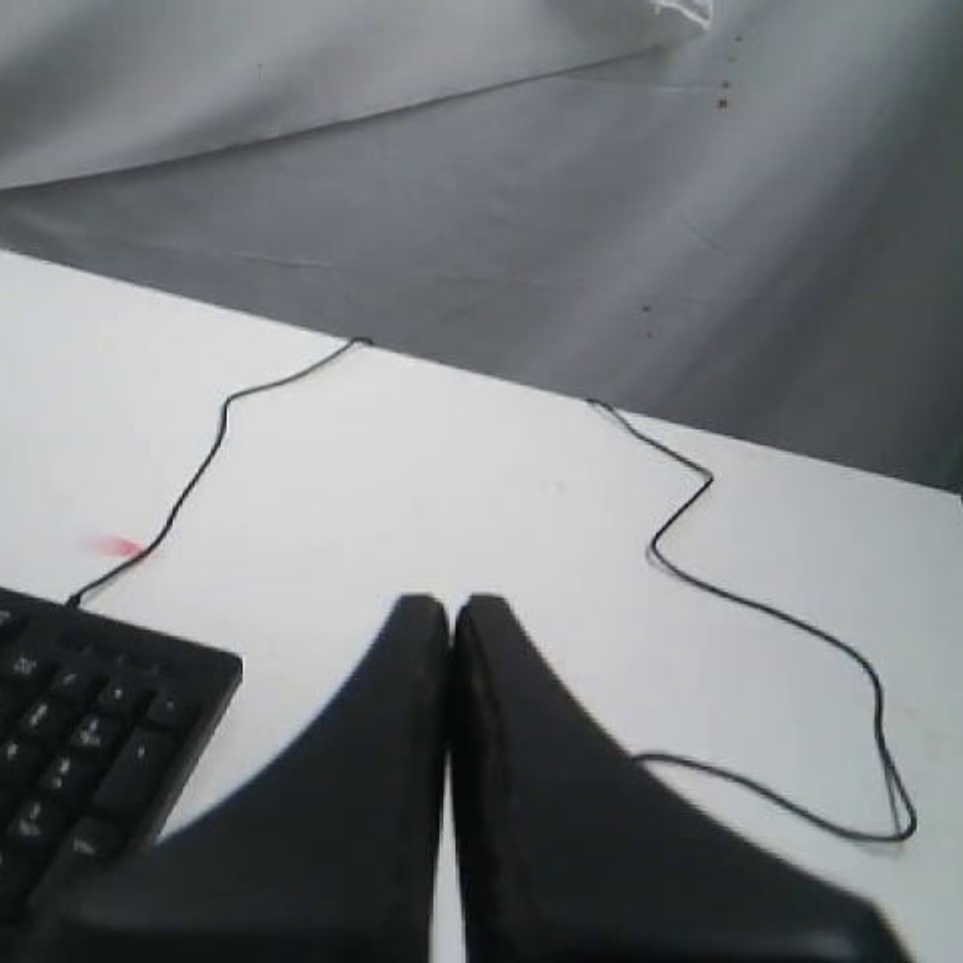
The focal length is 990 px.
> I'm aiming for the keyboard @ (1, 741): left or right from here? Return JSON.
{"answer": "left"}
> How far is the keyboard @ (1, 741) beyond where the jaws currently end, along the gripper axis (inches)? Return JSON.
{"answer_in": 7.5}
